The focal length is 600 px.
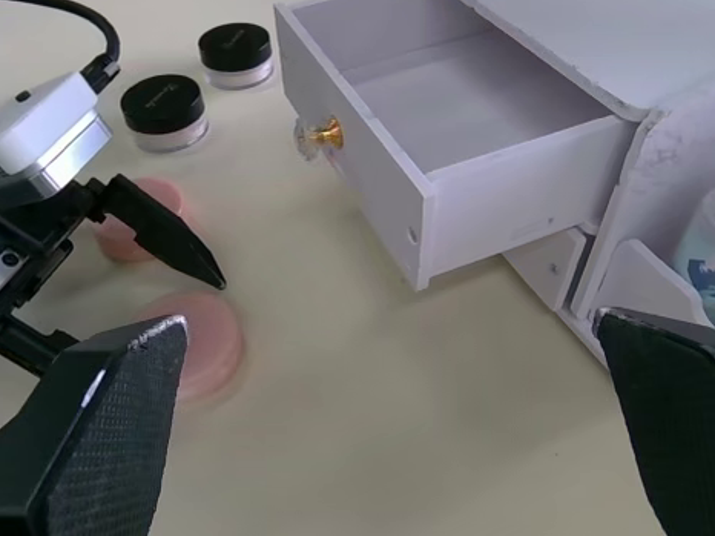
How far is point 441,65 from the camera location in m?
0.310

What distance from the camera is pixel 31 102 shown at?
8.17 inches

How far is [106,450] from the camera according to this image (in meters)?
0.067

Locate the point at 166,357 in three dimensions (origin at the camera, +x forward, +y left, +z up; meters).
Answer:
(0.091, 0.029, -0.014)

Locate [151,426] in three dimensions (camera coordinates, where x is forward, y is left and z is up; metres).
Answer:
(0.083, 0.029, -0.022)

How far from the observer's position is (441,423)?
259 millimetres

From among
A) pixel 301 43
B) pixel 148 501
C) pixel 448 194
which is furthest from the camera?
pixel 301 43

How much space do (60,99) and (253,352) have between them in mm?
137

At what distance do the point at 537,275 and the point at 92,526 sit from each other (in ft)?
0.812

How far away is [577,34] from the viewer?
24.0 cm

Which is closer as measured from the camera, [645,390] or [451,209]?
[645,390]

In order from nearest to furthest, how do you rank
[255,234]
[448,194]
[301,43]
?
[448,194], [301,43], [255,234]

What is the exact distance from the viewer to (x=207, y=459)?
0.813ft

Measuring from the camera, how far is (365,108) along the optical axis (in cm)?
22.4

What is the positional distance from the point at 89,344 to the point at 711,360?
0.256 ft

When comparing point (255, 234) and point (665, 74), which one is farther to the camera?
point (255, 234)

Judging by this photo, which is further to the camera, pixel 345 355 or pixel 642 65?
pixel 345 355

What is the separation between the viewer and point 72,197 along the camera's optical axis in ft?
0.861

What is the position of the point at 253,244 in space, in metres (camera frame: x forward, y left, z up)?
(0.335, 0.058, 0.013)

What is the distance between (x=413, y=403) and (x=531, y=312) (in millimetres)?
79

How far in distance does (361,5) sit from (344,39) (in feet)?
0.056

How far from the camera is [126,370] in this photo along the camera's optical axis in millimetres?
74

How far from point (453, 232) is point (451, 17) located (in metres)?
0.151
